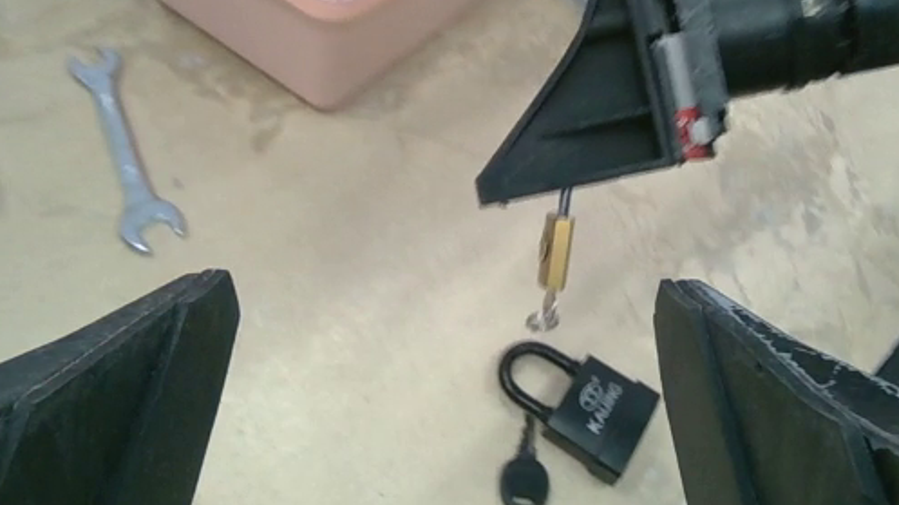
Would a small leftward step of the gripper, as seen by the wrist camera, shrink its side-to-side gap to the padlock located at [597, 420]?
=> no
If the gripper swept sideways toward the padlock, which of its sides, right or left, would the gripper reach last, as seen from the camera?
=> right
